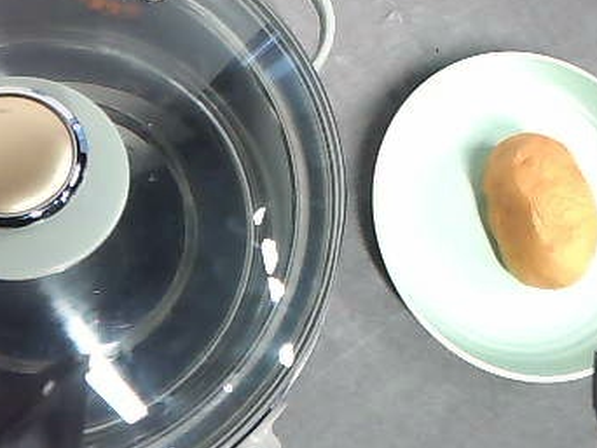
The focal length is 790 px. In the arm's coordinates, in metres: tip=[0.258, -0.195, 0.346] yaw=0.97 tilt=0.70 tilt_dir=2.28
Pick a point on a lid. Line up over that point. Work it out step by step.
Lid: at (191, 201)
Going straight down, the gripper lands at: (240, 417)
Gap right in the image ≈ -0.022 m
Gap up in the image ≈ 0.112 m
Image right, in the arm's axes = (cos(yaw), sin(yaw)) = (cos(0.97), sin(0.97)) = (0.565, 0.825)
Image up, in the arm's axes = (-sin(yaw), cos(yaw)) = (-0.825, 0.565)
Move = gap right × image right + gap up × image up = -0.022 × (0.565, 0.825) + 0.112 × (-0.825, 0.565) = (-0.105, 0.045) m
Goal = tip + move = (0.258, -0.195) + (-0.105, 0.045) = (0.153, -0.150) m
Distance to move = √((-0.105)² + 0.045²) = 0.114 m
Lined up before moving (within 0.02 m)? 0.114 ≥ 0.02, so no
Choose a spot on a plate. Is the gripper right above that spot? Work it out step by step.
Plate: at (435, 218)
Going straight down, the gripper lands at: (240, 417)
Gap right in the image ≈ 0.129 m
Gap up in the image ≈ 0.122 m
Image right, in the arm's axes = (cos(yaw), sin(yaw)) = (cos(0.97), sin(0.97)) = (0.565, 0.825)
Image up, in the arm's axes = (-sin(yaw), cos(yaw)) = (-0.825, 0.565)
Move = gap right × image right + gap up × image up = 0.129 × (0.565, 0.825) + 0.122 × (-0.825, 0.565) = (-0.028, 0.175) m
Goal = tip + move = (0.258, -0.195) + (-0.028, 0.175) = (0.230, -0.020) m
Distance to move = √((-0.028)² + 0.175²) = 0.177 m
Lined up (within 0.02 m)? 0.177 ≥ 0.02, so no
